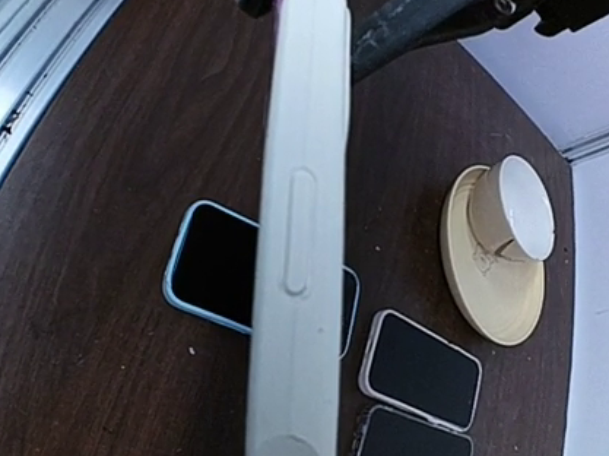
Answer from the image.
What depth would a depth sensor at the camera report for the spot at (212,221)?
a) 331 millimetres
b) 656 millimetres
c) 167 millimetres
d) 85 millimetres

a

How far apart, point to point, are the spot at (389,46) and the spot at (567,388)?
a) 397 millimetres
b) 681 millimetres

b

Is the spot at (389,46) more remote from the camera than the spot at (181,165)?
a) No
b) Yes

a

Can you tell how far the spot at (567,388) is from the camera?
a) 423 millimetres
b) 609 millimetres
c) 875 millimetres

b

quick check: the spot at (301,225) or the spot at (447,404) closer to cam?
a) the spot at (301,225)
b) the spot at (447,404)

a

